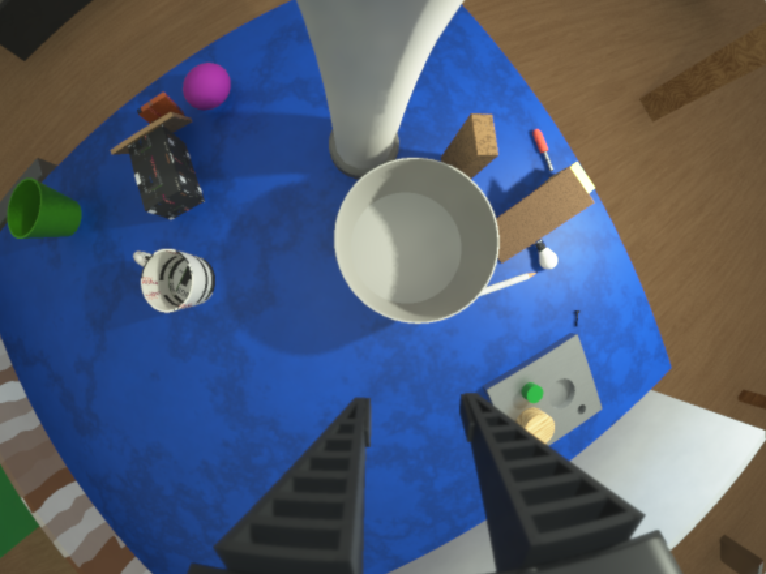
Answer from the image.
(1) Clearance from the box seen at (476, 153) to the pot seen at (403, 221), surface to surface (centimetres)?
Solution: 0.8
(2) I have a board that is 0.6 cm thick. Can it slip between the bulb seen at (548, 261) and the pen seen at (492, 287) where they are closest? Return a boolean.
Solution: true
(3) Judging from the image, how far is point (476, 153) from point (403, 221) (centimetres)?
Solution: 15.2
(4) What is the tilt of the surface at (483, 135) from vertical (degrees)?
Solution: 90
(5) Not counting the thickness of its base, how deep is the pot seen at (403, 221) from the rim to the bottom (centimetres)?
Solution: 9.5
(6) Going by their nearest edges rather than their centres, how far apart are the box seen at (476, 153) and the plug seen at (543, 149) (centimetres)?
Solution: 12.4
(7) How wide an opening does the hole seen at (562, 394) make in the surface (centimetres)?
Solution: 4.5
